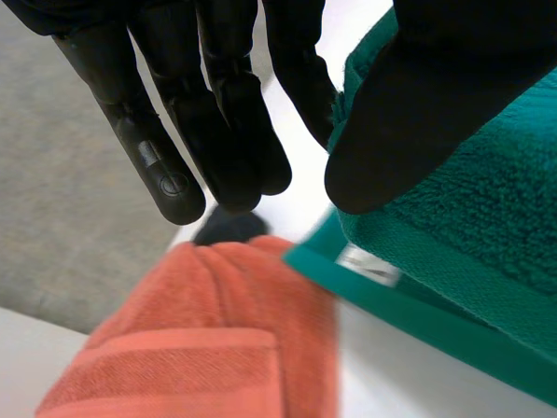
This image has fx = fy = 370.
Tell me if point (211, 377) is beyond 20 in from the camera.
=> Nope.
Tell me the distance from the camera to point (205, 301).
=> About 11.7 in.
Estimate the extra distance from the camera to point (5, 262) compared with point (201, 328).
=> About 11.5 in.
From where this photo was taken, how far away is point (14, 380)?
=> About 18.6 in.
How far do you reckon point (303, 161) is from point (211, 377)?
=> About 9.5 in.
